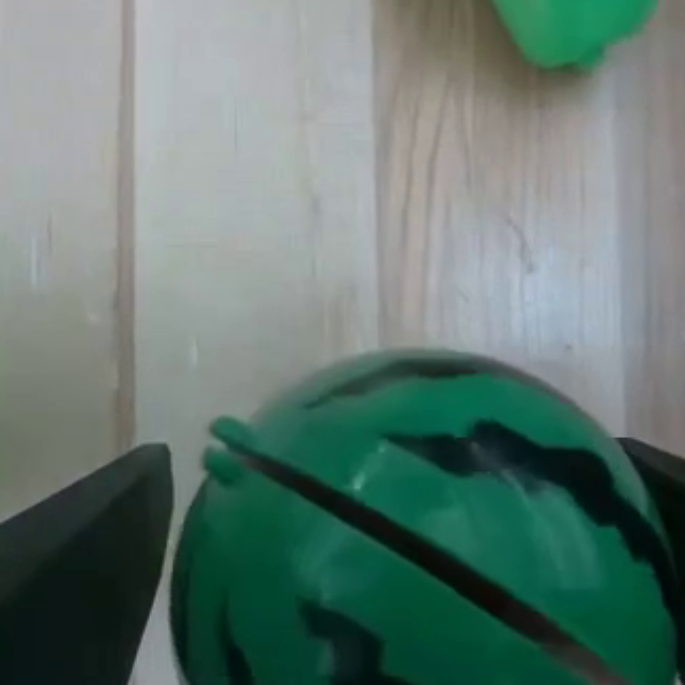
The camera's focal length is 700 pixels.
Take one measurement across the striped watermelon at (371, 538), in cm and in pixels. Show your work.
Physical size ≈ 5.2 cm
Edges: (182, 538), (664, 538)
Apparent size = 664 − 182 = 482 px
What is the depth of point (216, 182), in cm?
12.2
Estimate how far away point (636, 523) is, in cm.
7.1
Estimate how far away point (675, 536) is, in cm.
8.8
